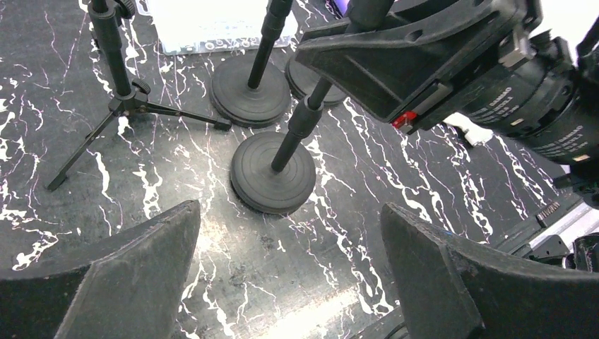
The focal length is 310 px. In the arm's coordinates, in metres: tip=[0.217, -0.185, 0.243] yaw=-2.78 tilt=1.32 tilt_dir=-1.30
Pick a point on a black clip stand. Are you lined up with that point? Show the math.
Black clip stand: pixel (130, 104)
Where the gripper would land if it went straight down: (229, 266)
Error right in the picture ≈ -0.130 m
Error up in the picture ≈ 0.167 m
Picture right, in the arm's axes = (cos(yaw), sin(yaw)) = (cos(-2.78), sin(-2.78)) = (-0.935, -0.354)
Picture up, in the arm's axes = (-sin(yaw), cos(yaw)) = (0.354, -0.935)
Move = error right × picture right + error up × picture up = -0.130 × (-0.935, -0.354) + 0.167 × (0.354, -0.935) = (0.181, -0.110) m
New position = tip + move = (0.217, -0.185) + (0.181, -0.110) = (0.398, -0.295) m
Length of the move = √(0.181² + (-0.110)²) = 0.212 m
Lined up (within 0.02 m)? 0.212 ≥ 0.02, so no
